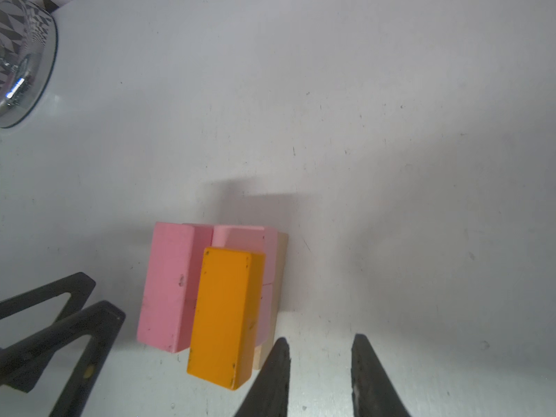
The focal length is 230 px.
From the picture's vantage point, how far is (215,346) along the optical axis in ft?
0.365

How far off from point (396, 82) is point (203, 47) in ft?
0.524

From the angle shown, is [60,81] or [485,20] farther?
[60,81]

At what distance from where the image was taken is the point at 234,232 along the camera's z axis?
130 millimetres

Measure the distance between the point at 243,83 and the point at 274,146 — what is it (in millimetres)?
58

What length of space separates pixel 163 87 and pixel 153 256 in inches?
5.95

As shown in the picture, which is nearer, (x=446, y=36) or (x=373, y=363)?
(x=373, y=363)

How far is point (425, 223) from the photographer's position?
0.116m

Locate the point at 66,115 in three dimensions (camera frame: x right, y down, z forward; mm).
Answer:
(-219, -90, 273)

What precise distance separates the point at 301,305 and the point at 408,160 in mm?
101

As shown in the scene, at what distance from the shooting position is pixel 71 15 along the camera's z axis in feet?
1.010

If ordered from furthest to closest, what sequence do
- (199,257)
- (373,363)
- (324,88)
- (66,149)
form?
1. (66,149)
2. (324,88)
3. (199,257)
4. (373,363)

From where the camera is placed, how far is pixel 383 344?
116 millimetres

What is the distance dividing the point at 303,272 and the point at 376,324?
1.89 inches

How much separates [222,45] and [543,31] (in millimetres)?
205

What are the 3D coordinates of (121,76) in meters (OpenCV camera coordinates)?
(-0.148, -0.118, 0.245)

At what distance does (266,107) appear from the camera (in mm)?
169

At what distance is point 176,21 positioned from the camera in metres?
0.226

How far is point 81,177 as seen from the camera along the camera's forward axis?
0.800 feet

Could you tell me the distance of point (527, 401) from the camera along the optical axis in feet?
0.289

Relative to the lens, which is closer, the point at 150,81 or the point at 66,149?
the point at 150,81

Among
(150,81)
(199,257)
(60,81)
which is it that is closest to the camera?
(199,257)

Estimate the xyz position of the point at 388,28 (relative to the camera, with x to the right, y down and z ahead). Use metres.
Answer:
(0.070, -0.106, 0.141)
